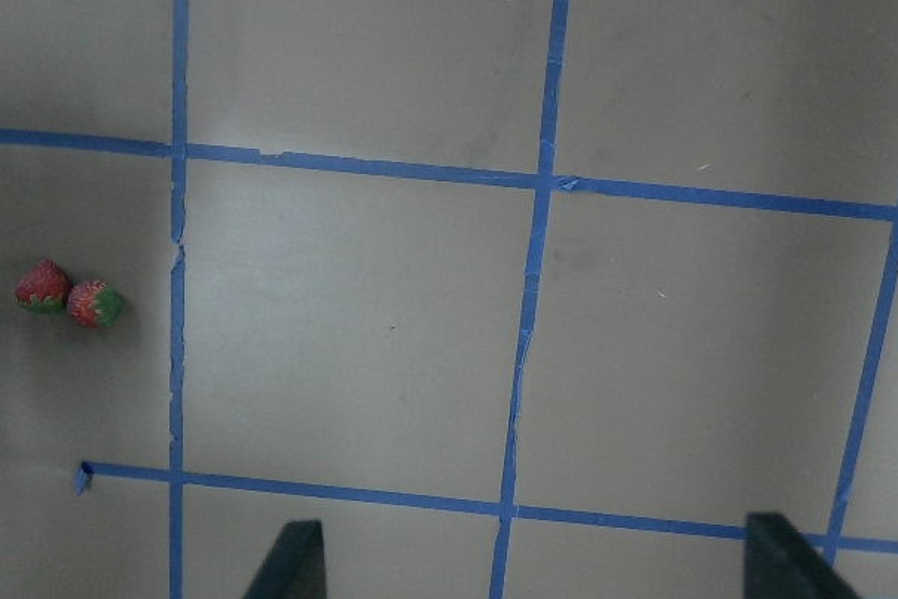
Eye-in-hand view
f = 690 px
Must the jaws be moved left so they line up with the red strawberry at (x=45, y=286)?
yes
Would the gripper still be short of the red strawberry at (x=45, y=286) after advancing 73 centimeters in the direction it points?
no
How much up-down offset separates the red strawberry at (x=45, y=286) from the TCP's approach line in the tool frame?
up: 2.5 centimeters
